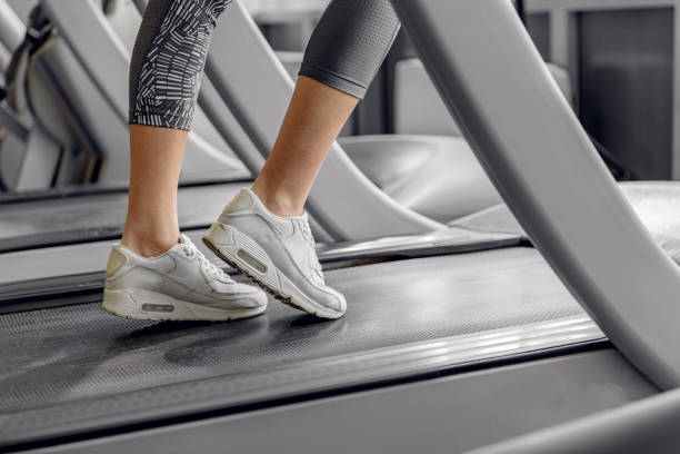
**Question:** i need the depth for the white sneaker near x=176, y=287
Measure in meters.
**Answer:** about 1.941 meters

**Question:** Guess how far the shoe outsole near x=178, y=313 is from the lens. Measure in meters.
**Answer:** about 1.970 meters

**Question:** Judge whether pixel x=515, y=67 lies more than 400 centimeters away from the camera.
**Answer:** no

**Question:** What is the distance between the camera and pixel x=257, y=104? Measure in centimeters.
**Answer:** about 260.5 centimeters

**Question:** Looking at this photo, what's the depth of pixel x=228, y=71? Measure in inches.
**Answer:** about 101.4 inches

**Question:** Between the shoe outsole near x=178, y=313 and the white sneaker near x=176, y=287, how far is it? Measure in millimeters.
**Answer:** about 53 millimeters

